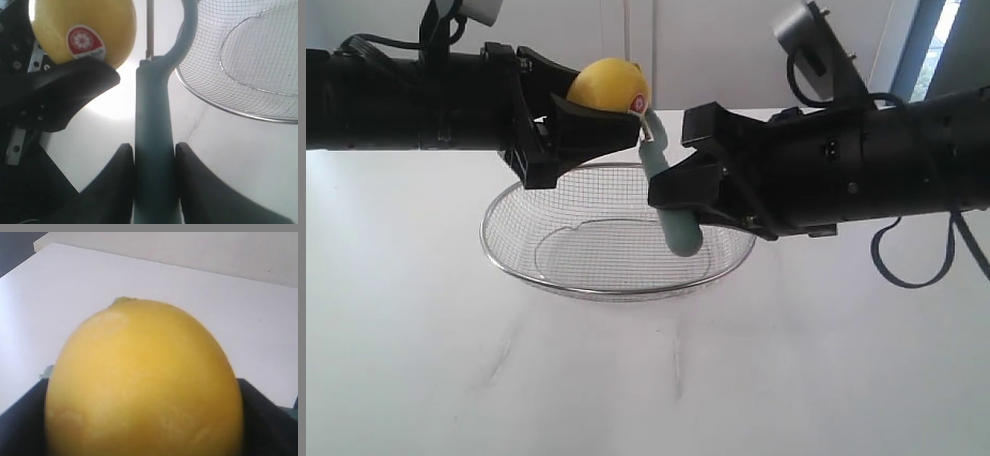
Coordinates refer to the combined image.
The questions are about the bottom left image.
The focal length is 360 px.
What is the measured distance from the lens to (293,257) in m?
0.799

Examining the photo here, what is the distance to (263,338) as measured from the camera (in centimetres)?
55.9

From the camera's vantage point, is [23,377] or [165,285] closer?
[23,377]

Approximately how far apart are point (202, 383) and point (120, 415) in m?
0.021

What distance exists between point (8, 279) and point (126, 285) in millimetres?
244

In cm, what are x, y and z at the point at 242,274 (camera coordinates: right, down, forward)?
(19.3, -14.4, 74.1)

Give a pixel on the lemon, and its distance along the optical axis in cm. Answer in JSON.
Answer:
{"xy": [145, 400], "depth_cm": 8.3}

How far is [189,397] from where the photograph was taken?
0.086 meters

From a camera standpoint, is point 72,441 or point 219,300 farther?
point 219,300

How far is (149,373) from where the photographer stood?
3.37 inches

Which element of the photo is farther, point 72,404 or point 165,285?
point 165,285

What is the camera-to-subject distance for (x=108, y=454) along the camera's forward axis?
3.27 inches

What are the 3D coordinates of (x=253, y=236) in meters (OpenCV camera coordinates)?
(0.265, -0.275, 0.904)

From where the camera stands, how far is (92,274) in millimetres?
730

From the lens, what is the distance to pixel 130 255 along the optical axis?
82.0cm

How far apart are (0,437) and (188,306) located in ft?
1.866

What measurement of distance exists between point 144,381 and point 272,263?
76.6 cm

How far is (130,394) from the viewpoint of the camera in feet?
0.275
